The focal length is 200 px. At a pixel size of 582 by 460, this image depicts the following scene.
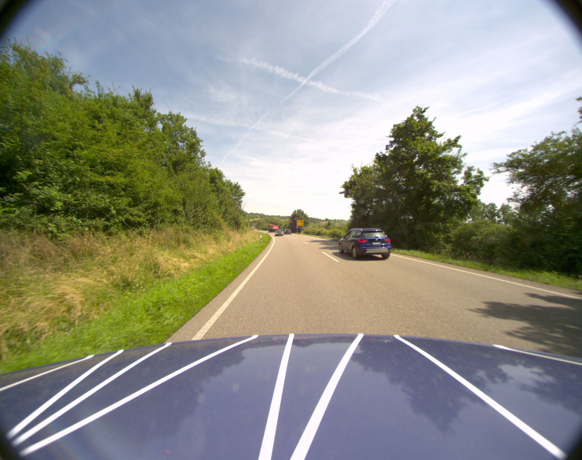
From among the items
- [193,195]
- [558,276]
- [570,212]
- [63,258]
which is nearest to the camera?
[63,258]

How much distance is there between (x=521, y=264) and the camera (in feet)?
25.8

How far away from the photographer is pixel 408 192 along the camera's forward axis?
15.8 metres

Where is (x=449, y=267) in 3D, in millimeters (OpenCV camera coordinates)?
(6454, 1427, 8397)

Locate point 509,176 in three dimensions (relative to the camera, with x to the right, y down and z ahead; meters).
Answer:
(9.78, -2.50, 9.20)

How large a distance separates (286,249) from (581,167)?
14837 mm

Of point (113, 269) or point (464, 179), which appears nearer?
point (113, 269)

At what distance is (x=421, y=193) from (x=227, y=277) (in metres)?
13.6

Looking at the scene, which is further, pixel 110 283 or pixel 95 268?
pixel 95 268

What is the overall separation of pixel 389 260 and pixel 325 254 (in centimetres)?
588

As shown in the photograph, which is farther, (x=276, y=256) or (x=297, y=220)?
(x=297, y=220)

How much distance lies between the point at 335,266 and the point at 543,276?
7.21m

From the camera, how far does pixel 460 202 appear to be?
43.2 ft

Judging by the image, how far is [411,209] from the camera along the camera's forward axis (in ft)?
48.5

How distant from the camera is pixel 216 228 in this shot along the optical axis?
59.8ft

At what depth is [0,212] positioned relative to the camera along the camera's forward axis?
5093 millimetres

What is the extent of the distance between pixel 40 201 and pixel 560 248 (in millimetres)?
16538

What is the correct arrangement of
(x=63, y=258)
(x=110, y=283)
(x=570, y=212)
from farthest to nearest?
(x=570, y=212) → (x=63, y=258) → (x=110, y=283)

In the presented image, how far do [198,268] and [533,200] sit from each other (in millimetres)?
14560

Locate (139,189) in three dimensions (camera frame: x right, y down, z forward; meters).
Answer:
(-6.90, -1.91, 9.22)

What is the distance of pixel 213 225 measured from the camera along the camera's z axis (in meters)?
18.2

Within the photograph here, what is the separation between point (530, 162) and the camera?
820 centimetres

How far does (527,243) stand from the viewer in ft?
25.8
